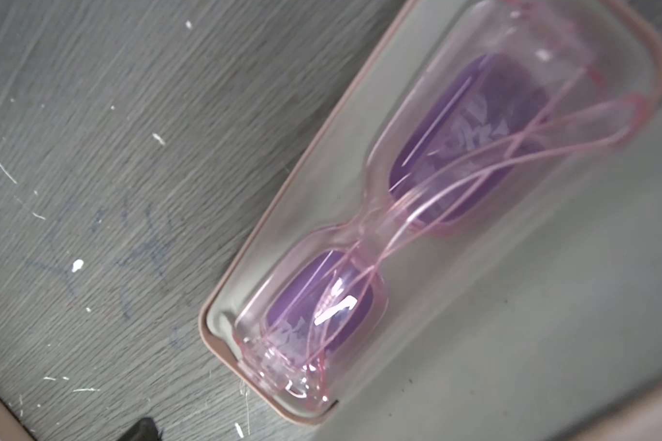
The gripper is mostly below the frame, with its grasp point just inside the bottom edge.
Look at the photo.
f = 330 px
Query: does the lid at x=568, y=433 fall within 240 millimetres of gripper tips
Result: yes
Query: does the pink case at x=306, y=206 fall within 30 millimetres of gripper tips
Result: no
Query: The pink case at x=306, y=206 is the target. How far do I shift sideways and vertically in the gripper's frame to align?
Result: left: 4 millimetres / up: 44 millimetres
